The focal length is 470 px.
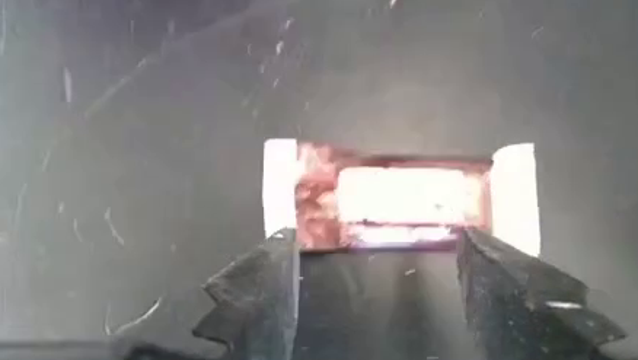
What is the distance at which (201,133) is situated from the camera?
14.7 centimetres

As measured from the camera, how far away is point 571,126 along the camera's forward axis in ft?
0.485

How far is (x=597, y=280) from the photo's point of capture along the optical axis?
5.43 inches

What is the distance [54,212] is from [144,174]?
2.8 centimetres

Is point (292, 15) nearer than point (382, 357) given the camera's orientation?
No

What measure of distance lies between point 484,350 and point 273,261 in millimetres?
44

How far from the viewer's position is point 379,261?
139mm

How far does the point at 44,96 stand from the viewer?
5.86 inches

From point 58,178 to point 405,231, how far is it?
0.105 metres

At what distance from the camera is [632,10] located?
156 mm

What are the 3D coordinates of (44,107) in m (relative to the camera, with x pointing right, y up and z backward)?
(-0.085, 0.023, -0.148)

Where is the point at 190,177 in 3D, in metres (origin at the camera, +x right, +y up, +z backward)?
(-0.039, 0.001, -0.144)

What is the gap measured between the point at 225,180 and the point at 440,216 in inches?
2.58

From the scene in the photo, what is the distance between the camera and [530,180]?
144 millimetres

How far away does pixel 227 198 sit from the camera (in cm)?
14.3

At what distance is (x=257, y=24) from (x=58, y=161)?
0.075 m

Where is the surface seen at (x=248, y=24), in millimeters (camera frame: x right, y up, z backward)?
(-23, 51, -154)

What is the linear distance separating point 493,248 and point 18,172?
0.136m

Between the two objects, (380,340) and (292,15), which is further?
(292,15)

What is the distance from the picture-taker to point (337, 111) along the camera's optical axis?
148 mm
